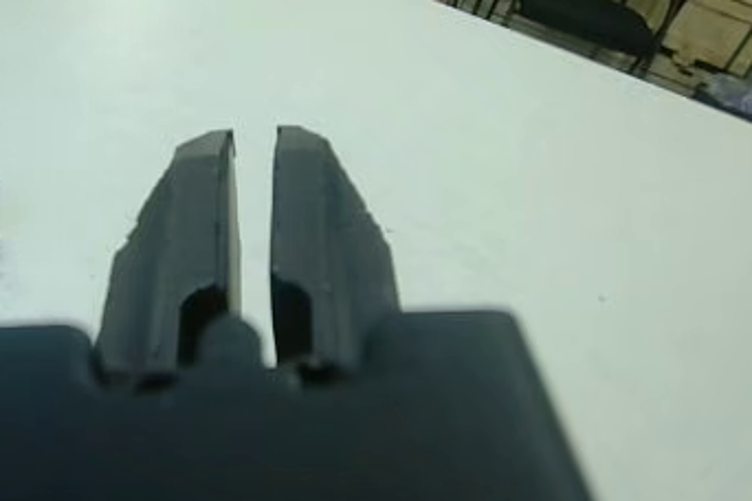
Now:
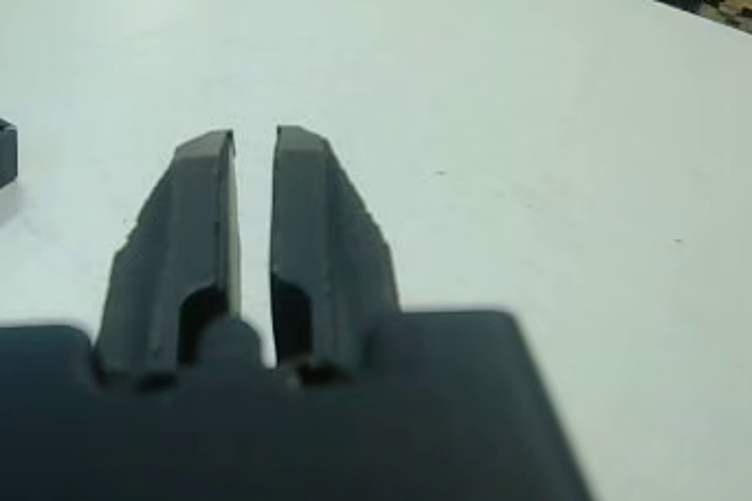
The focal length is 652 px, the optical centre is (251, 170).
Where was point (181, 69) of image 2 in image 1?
[151, 126]
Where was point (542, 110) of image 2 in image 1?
[487, 172]
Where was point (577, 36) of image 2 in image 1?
[524, 98]
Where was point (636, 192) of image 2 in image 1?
[568, 253]
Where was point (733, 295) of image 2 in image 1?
[650, 353]
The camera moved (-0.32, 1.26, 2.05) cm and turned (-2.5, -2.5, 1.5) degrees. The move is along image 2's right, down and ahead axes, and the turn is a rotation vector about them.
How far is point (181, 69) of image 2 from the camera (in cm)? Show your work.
Same point in image 1: (151, 126)
Lens distortion: small
Corrected for the turn = (151, 126) rotated by (2.5, 2.5, -1.5) degrees = (178, 100)
Parallax in y = 100 − 69 = 31 px
Pixels from centre = 100 − 170 = -70 px
Depth = (focal length × move down − pixels from centre × move ahead) / parallax = (652 × 1.26 − (-70) × 2.05) / 31 = (821.52 − (-143.5)) / 31 = 965.02 / 31 = 31.1 cm
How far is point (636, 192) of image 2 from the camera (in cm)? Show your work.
Same point in image 1: (568, 253)
Lens distortion: small
Corrected for the turn = (568, 253) rotated by (2.5, 2.5, -1.5) degrees = (604, 217)
Parallax in x = 604 − 636 = -32 px
Pixels from centre = 604 − 251 = 353 px
Depth = (focal length × move right − pixels from centre × move ahead) / parallax = (652 × (-0.32) − 353 × 2.05) / (-32) = (-208.64 − 723.65) / (-32) = -932.29 / (-32) = 29.1 cm
